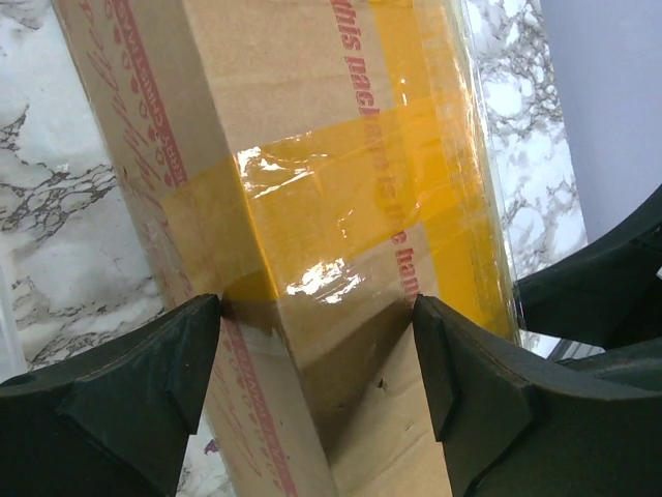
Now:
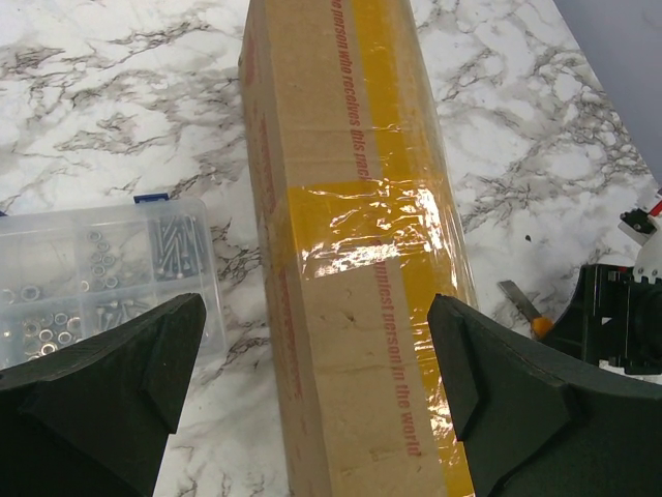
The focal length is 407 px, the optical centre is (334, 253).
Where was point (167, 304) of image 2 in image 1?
on the gripper
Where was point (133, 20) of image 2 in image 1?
out of view
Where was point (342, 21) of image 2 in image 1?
out of view
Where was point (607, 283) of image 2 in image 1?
moved
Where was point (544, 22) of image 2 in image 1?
out of view
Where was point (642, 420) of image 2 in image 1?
on the gripper
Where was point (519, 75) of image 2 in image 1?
out of view
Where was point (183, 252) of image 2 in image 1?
out of view
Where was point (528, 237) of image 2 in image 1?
hidden
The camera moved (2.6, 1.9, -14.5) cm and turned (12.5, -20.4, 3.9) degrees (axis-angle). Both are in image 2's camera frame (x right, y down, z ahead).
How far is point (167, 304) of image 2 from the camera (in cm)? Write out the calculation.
Match in image 1: it moves with the camera, so can't triangulate
Estimated depth ≈ 12.9 cm
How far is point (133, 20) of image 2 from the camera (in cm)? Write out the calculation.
Match in image 1: out of view, so can't triangulate
Estimated depth ≈ 40.7 cm
